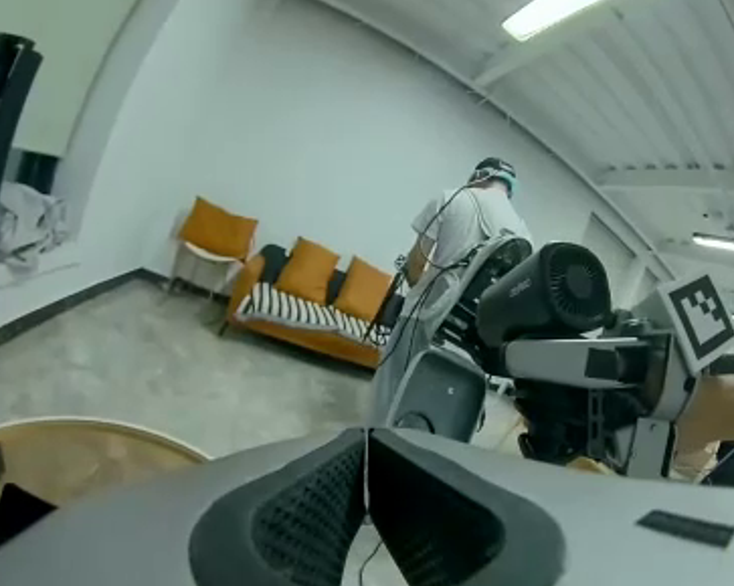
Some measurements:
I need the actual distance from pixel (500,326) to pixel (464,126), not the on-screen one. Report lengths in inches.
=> 113.3 in.
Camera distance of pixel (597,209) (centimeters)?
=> 311.1 cm.
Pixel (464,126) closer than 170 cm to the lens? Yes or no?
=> No.
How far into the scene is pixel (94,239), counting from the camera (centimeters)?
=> 132.2 cm.
